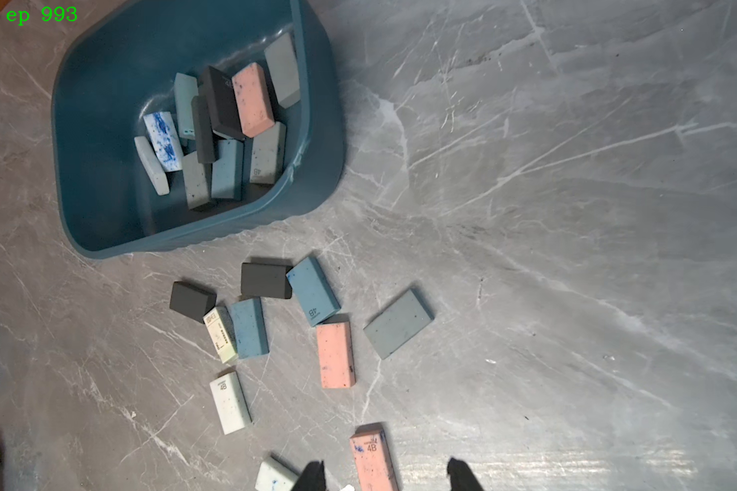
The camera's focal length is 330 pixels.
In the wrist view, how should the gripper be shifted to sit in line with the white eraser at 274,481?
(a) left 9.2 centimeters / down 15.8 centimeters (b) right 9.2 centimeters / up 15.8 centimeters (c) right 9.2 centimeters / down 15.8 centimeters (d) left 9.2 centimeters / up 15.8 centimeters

(a) left 9.2 centimeters / down 15.8 centimeters

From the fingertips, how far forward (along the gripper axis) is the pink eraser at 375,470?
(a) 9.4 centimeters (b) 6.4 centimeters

(a) 9.4 centimeters

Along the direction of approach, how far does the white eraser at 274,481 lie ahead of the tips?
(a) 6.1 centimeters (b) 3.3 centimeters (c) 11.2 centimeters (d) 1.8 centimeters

(c) 11.2 centimeters

